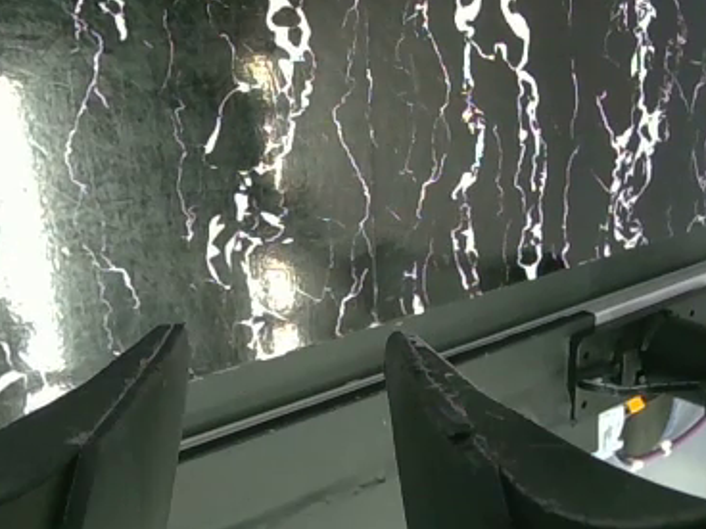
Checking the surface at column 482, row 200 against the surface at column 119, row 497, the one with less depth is the surface at column 119, row 497.
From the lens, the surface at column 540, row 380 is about 22 in away.
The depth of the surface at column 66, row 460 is 3 in.
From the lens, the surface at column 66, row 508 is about 3 in away.
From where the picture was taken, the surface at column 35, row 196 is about 13 in away.
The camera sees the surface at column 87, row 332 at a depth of 14 in.
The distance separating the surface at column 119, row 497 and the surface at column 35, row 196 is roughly 10 in.
